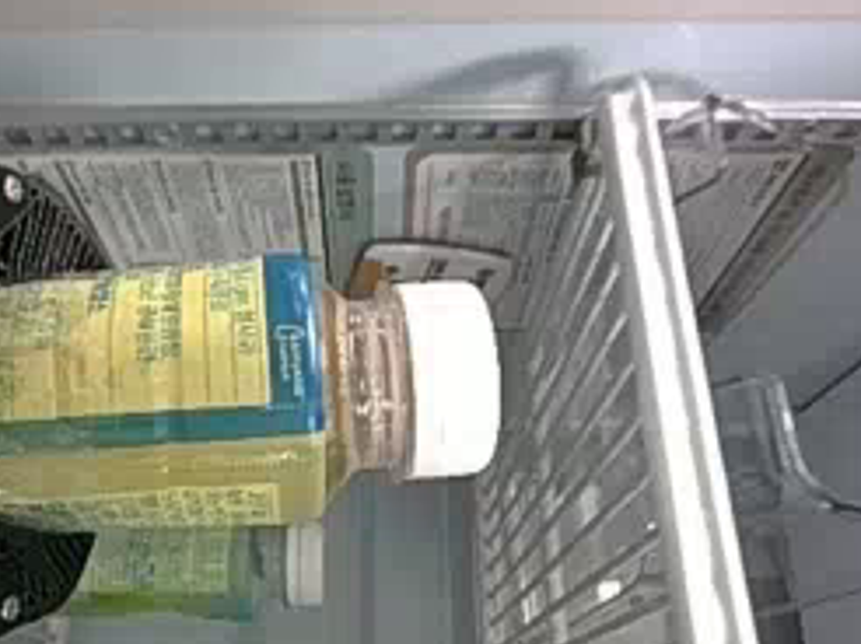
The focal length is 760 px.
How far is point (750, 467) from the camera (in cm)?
19.6
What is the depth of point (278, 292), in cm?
14.0
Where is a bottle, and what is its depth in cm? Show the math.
Location: (148, 397)
Edges: (100, 278), (111, 526)
Size in the image = √((111 - 100)² + (526 - 278)²) = 248 px
Real size ≈ 4.7 cm
Depth = focal length · real size / size in the image = 760 · 4.7 / 248 = 14.4 cm
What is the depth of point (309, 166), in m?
0.291
